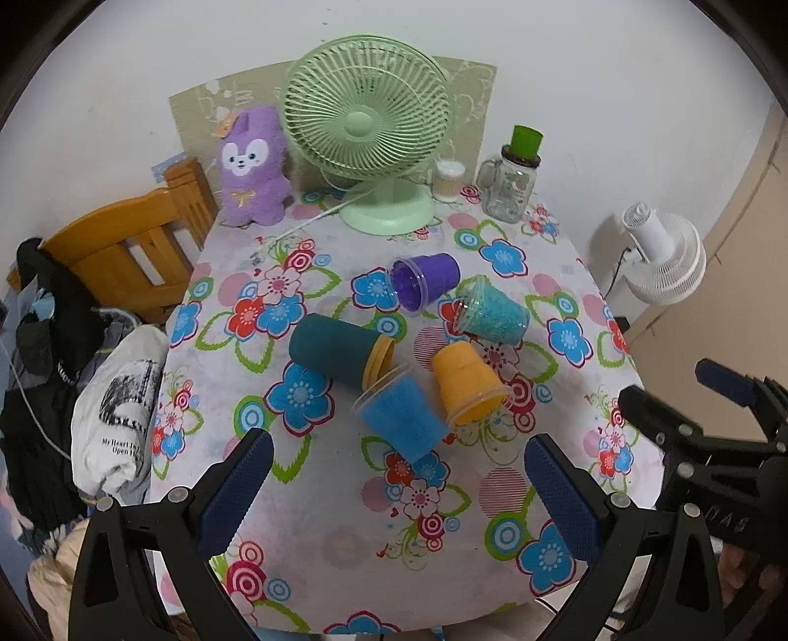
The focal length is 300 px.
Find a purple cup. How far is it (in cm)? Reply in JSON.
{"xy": [419, 279], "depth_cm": 34.8}
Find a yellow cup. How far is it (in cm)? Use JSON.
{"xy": [472, 388], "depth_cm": 28.0}
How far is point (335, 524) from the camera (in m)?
0.27
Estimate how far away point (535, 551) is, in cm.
25.1
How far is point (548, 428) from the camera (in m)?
0.33
